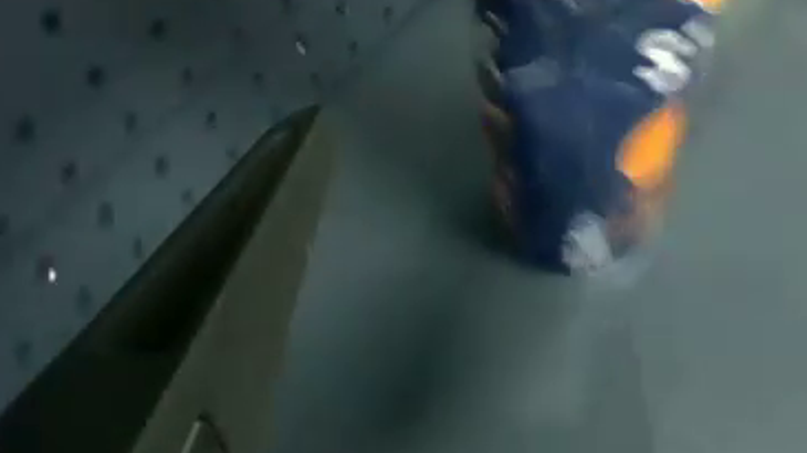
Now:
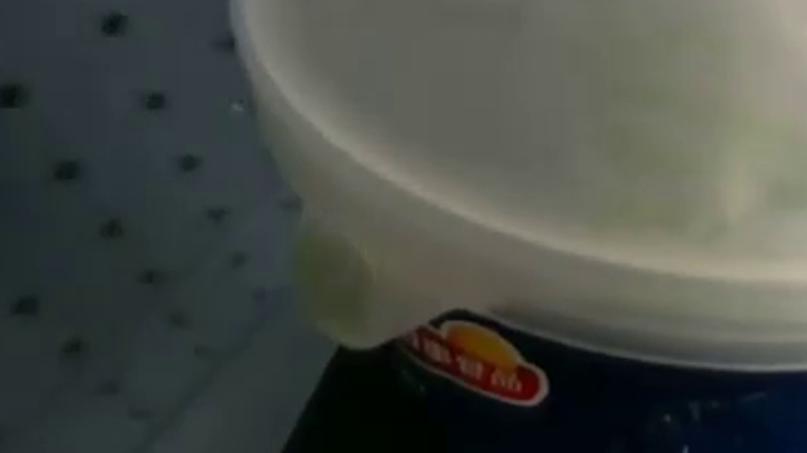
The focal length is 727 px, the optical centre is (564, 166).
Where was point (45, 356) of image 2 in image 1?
[229, 47]
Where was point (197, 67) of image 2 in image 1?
out of view
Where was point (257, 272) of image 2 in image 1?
[364, 33]
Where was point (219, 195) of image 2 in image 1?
out of view
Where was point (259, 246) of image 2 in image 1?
[365, 11]
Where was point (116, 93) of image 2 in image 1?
out of view
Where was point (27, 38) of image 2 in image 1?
out of view
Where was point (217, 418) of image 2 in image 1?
[337, 136]
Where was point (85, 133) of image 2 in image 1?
out of view
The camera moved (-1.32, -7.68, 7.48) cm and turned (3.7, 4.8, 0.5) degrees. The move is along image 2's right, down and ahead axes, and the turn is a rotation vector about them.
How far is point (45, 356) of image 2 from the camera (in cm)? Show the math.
Match in image 1: (229, 47)
Lens distortion: small
With the camera's turn undone = (229, 47) rotated by (-3.7, -4.8, -0.5) degrees = (154, 94)
Shift in y = 94 − 356 = -262 px
Pixels from centre = 94 − 166 = -72 px
Depth = (focal length × move down − pixels from centre × move ahead) ÷ shift = (727 × (-7.68) − (-72) × 7.48) ÷ (-262) = (-5583.36 − (-538.56)) ÷ (-262) = -5044.8 ÷ (-262) = 19.3 cm
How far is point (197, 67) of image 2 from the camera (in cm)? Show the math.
Match in image 1: out of view, so can't triangulate
Depth ≈ 20.0 cm
